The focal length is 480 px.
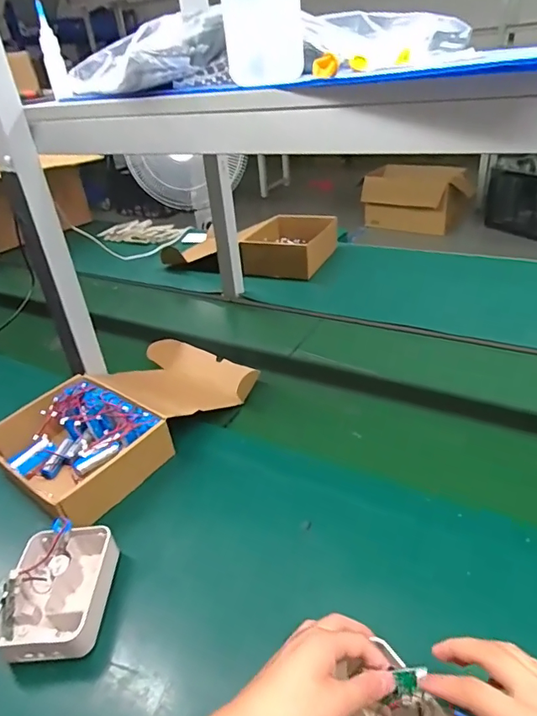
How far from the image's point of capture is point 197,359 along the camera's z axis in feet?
2.89

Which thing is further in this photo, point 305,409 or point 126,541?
point 305,409

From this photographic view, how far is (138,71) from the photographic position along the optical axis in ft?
1.58

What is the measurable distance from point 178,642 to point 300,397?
410 millimetres

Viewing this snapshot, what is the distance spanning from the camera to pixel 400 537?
55.5 centimetres

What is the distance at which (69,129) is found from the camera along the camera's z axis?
2.259 feet

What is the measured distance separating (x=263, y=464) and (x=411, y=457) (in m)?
0.21

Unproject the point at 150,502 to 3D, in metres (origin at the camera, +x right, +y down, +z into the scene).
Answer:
(-0.156, 0.191, 0.632)

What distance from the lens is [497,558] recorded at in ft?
1.69

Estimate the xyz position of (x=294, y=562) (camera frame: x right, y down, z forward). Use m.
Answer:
(0.030, 0.234, 0.545)

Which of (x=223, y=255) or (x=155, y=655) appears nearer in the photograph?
(x=155, y=655)

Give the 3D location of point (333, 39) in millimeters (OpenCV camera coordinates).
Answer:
(77, -378, 562)

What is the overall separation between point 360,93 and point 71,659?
24.15 inches

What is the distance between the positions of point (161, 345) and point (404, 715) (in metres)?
0.66

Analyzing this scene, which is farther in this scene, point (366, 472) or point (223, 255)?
point (223, 255)

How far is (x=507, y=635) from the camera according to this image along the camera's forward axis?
455 mm

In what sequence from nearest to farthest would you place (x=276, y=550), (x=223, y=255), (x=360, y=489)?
(x=276, y=550) → (x=360, y=489) → (x=223, y=255)

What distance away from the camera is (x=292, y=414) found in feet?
2.51

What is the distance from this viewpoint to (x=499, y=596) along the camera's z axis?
484 mm

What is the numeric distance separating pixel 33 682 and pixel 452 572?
451mm

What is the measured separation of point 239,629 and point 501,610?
0.865ft

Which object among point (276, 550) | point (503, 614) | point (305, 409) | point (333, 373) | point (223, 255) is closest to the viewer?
point (503, 614)

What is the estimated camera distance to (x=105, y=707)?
0.45 meters
